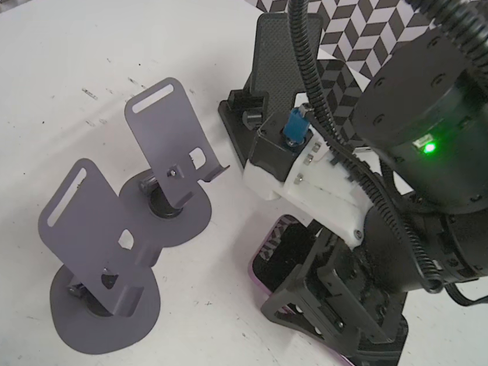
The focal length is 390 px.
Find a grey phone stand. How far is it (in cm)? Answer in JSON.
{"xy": [104, 296], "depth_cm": 24.6}
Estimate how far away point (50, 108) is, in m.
0.404
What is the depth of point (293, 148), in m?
0.243
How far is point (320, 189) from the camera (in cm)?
25.5
